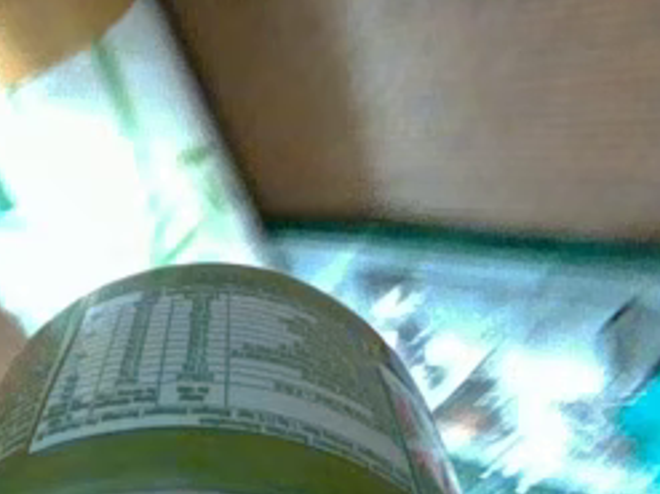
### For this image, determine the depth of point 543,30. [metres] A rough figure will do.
0.16 m.

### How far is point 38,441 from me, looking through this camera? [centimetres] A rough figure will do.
9 cm.

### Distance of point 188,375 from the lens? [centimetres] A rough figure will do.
9 cm.

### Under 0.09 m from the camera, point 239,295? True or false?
False.

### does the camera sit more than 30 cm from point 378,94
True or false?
False.

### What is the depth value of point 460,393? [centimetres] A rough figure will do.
21 cm.

